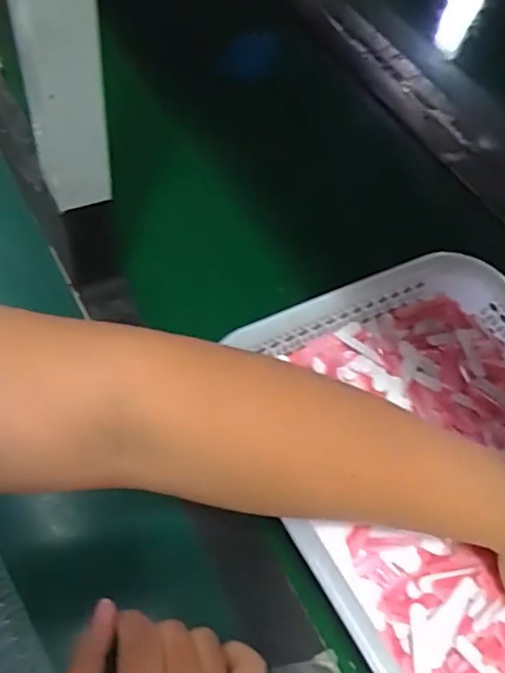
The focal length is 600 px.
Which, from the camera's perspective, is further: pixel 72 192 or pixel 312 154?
pixel 312 154

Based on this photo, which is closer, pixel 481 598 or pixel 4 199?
pixel 481 598

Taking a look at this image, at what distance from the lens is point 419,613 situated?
373 mm

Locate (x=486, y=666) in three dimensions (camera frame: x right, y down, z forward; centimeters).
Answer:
(15.0, 21.2, 37.6)

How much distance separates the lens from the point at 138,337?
0.27 meters

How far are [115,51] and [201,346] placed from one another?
21.41 inches

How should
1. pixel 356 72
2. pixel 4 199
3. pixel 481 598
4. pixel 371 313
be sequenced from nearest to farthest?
pixel 481 598 → pixel 371 313 → pixel 4 199 → pixel 356 72

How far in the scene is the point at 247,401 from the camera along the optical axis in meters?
0.27

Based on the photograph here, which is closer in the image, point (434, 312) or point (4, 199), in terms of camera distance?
point (434, 312)

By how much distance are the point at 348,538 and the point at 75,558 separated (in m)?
0.21

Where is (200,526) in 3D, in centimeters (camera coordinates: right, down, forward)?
(-3.8, 14.0, 43.2)

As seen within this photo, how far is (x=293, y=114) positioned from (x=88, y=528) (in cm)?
57.4

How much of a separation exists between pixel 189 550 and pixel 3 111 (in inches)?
19.81

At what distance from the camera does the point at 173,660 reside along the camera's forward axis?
0.991ft

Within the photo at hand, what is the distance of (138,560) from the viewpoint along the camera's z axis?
1.462ft

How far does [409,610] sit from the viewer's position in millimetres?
371

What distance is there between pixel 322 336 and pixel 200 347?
20.6cm

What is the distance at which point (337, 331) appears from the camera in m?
0.48

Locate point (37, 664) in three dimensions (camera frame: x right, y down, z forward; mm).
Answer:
(-131, 200, 349)

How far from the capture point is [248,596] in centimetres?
43.7

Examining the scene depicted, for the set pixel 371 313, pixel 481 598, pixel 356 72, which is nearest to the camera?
pixel 481 598

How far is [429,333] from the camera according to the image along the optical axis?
48.7 cm

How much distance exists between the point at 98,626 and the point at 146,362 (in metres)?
0.17
